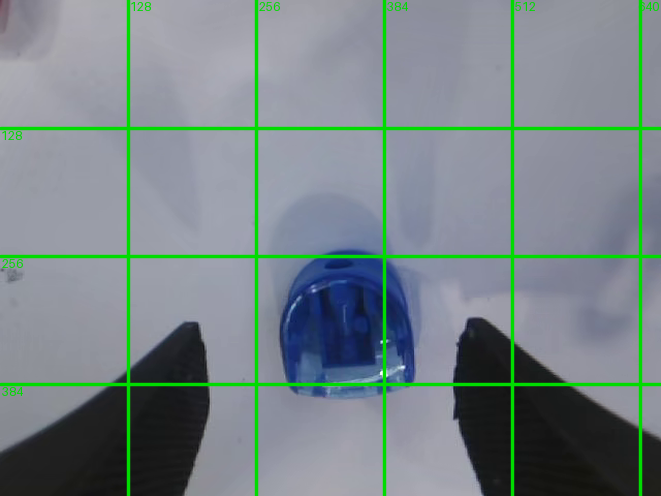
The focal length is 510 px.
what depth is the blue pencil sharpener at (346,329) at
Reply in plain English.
13.6 centimetres from the camera.

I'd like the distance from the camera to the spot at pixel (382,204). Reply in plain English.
Its depth is about 14.2 centimetres.

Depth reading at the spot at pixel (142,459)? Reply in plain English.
Estimated at 8.3 centimetres.

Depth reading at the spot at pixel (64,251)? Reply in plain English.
I'd say 15.2 centimetres.

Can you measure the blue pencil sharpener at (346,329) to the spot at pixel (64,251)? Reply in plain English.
Around 8.7 centimetres, point to point.

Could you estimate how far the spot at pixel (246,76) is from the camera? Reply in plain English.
About 13.4 centimetres.

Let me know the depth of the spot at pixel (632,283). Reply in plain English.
Looks like 14.4 centimetres.

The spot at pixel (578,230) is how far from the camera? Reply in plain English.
It's about 14.0 centimetres away.

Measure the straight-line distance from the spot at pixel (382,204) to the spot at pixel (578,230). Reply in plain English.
I'd say 5.4 centimetres.

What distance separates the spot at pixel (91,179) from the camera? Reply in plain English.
Looks like 14.5 centimetres.

